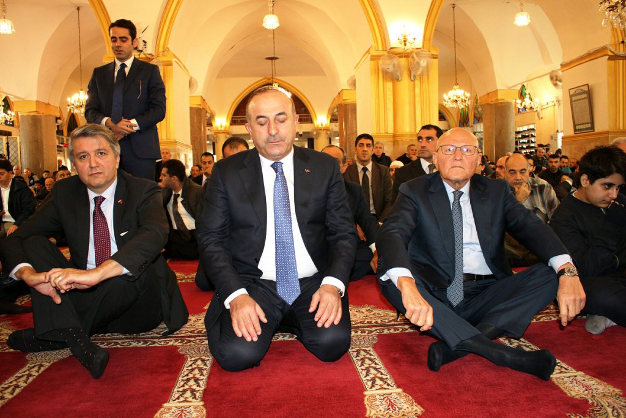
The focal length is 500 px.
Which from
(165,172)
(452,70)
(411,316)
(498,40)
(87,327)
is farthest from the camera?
(452,70)

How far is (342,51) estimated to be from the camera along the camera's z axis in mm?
14750

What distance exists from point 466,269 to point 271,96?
4.35 ft

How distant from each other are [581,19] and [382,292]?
10065 millimetres

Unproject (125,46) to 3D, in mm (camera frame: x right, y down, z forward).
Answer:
(-1384, -1197, 3697)

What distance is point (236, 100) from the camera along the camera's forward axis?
80.6 ft

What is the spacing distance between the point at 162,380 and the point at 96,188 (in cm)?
105

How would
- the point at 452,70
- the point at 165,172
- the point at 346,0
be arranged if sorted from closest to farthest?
the point at 165,172 < the point at 346,0 < the point at 452,70

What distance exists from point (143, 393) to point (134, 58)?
269cm

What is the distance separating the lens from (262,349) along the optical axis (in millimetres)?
2270

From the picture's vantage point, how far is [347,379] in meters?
2.22

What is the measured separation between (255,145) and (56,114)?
15.4m

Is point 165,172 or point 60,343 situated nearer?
point 60,343

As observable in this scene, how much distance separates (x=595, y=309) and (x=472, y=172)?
1078mm

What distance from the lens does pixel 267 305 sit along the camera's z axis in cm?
240

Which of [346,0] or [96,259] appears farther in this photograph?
[346,0]

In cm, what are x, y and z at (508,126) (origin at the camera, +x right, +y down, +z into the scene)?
(569, -238, 1458)

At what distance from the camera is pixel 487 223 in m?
2.52

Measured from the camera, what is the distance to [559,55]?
15.1 meters

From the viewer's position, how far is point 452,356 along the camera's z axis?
2.28 m

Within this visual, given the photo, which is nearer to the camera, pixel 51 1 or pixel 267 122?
pixel 267 122

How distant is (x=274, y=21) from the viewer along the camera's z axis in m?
12.4

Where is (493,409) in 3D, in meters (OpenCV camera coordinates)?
(0.67, 0.75, 1.87)
